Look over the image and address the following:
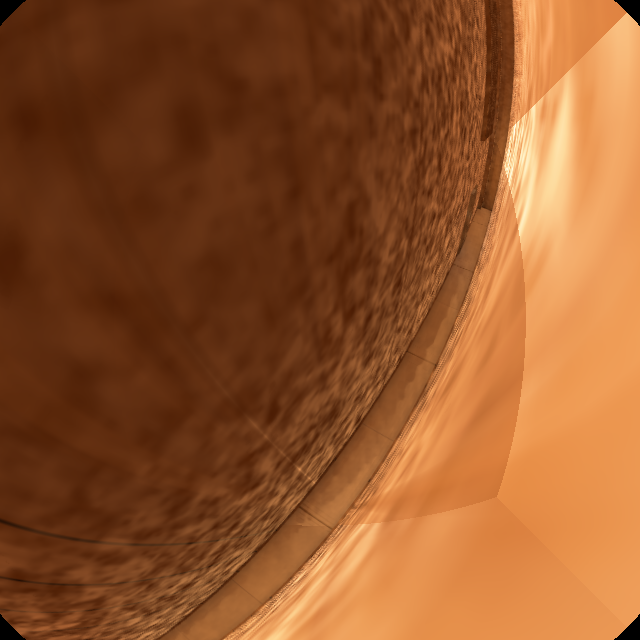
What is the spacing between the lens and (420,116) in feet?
1.18

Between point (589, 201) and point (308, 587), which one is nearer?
point (589, 201)

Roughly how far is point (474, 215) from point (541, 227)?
2.89 meters

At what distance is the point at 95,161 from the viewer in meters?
0.08

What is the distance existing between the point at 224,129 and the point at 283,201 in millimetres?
87

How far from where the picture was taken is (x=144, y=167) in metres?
0.11

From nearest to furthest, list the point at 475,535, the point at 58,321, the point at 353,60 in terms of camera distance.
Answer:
1. the point at 475,535
2. the point at 58,321
3. the point at 353,60

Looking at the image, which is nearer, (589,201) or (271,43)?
(589,201)

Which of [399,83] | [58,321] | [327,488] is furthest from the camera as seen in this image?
[327,488]

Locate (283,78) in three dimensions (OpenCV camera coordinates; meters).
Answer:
(-0.029, -0.189, 0.142)

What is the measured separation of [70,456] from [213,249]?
0.661ft

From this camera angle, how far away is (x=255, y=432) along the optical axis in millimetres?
340

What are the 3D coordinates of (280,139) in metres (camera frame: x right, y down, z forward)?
(-0.032, -0.145, 0.175)

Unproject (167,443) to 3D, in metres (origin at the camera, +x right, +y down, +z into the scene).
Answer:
(-0.148, 0.119, 0.204)

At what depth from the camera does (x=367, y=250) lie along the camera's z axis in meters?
0.40

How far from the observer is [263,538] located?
700mm

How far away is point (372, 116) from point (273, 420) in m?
0.44

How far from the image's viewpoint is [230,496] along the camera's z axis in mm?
357

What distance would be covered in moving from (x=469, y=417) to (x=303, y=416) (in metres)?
0.43

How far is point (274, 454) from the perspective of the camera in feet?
1.42

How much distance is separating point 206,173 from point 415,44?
439 millimetres

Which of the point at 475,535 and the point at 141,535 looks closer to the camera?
the point at 475,535

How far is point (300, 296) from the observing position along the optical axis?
298 millimetres
